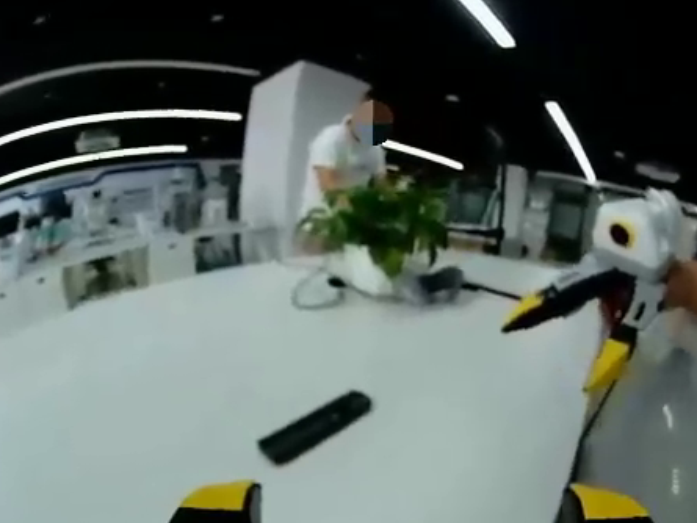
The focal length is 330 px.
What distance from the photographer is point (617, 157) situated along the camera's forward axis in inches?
123.57

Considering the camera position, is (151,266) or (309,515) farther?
(151,266)

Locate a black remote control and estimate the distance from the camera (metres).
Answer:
(315, 426), 0.329 metres

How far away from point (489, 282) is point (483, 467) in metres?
0.832

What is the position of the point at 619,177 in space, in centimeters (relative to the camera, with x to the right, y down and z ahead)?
(335.1, -128.7, 316.2)

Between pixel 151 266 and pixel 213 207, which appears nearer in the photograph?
pixel 151 266

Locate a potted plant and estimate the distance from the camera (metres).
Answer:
(376, 224), 0.768 metres

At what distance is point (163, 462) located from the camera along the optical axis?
269 mm

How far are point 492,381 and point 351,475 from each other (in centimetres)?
26.6

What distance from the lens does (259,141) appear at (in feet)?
10.138

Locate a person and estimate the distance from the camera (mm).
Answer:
(345,154), 1502 mm

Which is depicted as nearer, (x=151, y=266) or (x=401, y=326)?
(x=401, y=326)

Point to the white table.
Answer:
(102, 404)

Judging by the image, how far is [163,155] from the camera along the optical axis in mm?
4139

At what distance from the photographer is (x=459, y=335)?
1.950 feet

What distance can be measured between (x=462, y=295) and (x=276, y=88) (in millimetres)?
2919

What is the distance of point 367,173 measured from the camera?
5.175 feet

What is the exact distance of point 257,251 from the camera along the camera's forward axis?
9.953 feet

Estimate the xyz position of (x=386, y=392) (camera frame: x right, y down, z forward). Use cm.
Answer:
(4.6, 17.1, 41.2)

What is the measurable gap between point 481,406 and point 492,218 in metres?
1.749

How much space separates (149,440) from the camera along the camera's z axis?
0.985ft
